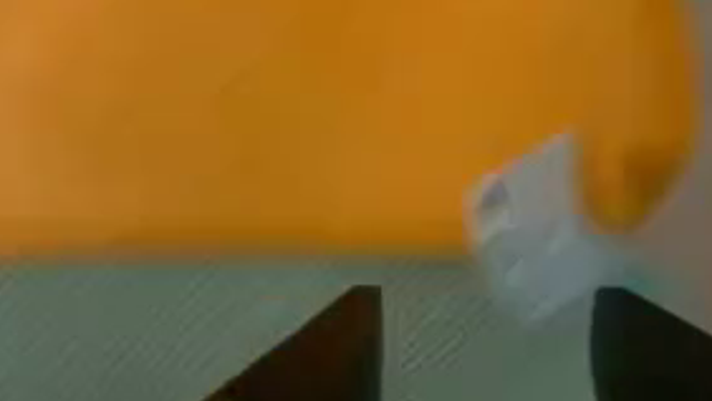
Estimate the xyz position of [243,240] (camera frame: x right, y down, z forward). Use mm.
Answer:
(-23, 8, 174)

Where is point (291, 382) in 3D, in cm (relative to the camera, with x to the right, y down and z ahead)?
(-0.6, 1.7, 7.6)

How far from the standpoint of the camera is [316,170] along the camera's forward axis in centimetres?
17.2

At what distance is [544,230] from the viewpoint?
0.173 meters

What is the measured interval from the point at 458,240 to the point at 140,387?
0.074 m

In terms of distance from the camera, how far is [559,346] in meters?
0.179

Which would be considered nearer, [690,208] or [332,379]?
[332,379]

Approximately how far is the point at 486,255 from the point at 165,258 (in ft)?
0.223

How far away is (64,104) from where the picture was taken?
0.172 metres

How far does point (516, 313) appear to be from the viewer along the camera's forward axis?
0.588 feet

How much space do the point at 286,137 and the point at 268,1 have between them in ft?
0.095

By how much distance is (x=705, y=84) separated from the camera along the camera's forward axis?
0.181 m

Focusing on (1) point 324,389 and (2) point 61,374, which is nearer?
(1) point 324,389

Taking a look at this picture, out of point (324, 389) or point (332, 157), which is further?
point (332, 157)

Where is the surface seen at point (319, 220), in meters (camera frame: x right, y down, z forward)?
(-0.007, 0.004, 0.173)

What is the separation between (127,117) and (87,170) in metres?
0.014

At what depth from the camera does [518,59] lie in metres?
0.171

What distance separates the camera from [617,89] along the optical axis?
171 millimetres

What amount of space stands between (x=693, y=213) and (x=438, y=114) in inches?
2.50

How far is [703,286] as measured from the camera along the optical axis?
18.0 cm

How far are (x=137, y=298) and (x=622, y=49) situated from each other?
0.116 metres
